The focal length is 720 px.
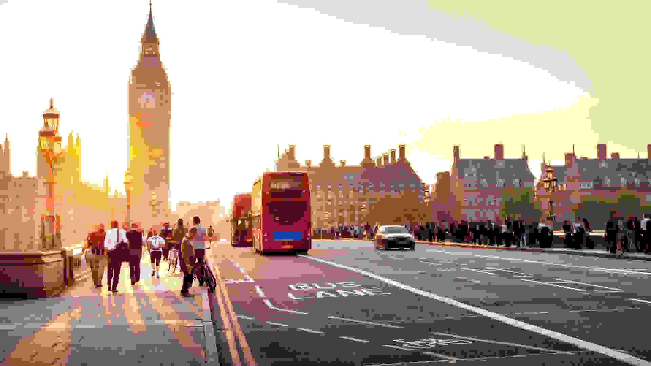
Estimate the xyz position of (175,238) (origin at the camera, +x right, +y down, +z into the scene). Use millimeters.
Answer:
(-5067, 1872, 24438)

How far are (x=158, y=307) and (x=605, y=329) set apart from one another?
836 cm

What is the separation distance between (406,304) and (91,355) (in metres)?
7.78

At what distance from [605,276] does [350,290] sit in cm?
843

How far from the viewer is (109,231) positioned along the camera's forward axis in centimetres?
1875

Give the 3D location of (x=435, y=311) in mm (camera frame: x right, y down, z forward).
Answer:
(2099, 2461, 13805)

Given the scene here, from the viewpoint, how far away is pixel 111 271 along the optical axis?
18.6 m

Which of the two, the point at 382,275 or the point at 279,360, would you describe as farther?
the point at 382,275

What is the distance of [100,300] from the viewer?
53.5 ft

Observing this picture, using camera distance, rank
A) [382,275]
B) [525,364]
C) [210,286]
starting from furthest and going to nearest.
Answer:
[382,275] → [210,286] → [525,364]

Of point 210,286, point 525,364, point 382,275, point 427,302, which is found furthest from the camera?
point 382,275

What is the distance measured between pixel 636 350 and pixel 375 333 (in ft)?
12.4

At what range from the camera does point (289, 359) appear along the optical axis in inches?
368

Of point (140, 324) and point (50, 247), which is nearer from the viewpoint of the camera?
point (140, 324)

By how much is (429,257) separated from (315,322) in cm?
2413

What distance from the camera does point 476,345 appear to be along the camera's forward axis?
10008 mm

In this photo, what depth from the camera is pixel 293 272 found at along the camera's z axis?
83.7 feet

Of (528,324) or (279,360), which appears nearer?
(279,360)

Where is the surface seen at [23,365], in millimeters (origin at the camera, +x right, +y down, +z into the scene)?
(-3429, 2076, 8227)

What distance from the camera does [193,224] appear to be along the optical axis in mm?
19312

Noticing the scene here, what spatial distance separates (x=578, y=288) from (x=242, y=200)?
144 ft

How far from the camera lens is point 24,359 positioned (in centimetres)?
858

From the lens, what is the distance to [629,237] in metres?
37.0
